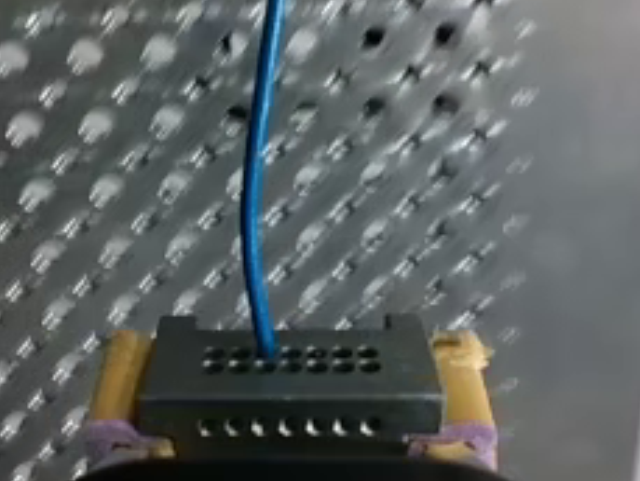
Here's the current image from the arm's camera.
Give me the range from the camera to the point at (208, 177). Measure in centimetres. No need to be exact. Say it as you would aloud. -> Twenty-four centimetres
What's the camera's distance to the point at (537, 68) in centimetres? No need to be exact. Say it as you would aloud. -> Twenty-four centimetres
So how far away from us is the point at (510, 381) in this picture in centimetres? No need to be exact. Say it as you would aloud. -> Twenty-eight centimetres
